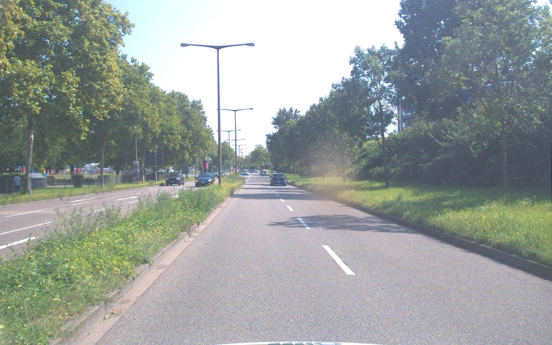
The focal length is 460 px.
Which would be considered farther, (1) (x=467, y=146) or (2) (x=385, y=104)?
(2) (x=385, y=104)

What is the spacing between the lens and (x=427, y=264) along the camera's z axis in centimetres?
806

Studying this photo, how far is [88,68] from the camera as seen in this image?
29.8m

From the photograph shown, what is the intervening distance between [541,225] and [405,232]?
3.83m

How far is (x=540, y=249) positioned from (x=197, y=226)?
7.85 m

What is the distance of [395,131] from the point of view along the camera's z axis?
48261 mm

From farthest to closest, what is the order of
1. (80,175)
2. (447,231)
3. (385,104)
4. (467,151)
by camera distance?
(80,175) > (385,104) > (467,151) > (447,231)

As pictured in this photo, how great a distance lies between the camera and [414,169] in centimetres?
3281

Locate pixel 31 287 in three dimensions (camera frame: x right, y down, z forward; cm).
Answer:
(-274, 123, 510)

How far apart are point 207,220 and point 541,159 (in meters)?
14.2

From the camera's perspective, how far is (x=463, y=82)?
18.3 meters

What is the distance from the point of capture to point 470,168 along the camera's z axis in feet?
78.1

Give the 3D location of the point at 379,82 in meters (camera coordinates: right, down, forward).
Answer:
(6.29, -5.31, 29.47)

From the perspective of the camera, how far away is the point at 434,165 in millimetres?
27255

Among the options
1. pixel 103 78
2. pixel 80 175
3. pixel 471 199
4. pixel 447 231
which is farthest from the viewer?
pixel 80 175

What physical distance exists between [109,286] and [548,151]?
19.6m

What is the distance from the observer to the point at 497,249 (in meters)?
8.82

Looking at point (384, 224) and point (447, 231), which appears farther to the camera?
point (384, 224)

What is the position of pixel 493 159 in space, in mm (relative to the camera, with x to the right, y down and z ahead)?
(9976, -440, 21712)

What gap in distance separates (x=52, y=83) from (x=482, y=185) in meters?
24.0

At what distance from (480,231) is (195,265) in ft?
20.0

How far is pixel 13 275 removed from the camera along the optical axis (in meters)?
5.05

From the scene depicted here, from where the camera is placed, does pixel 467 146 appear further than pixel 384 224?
Yes
